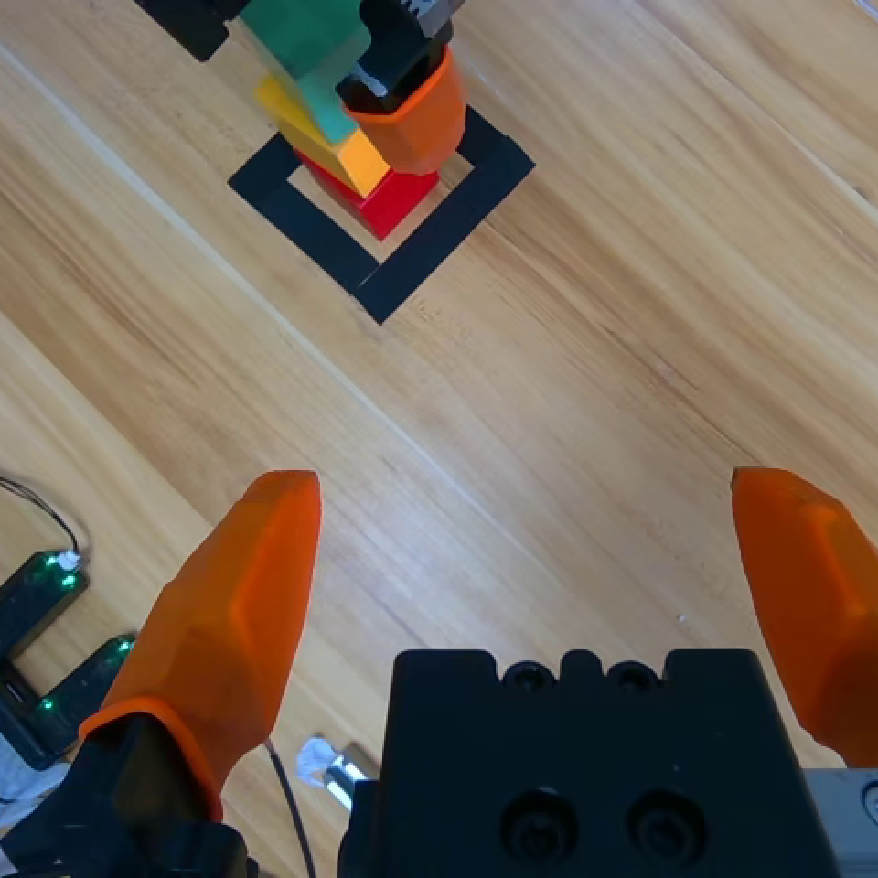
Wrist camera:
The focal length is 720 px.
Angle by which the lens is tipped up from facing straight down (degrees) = 9
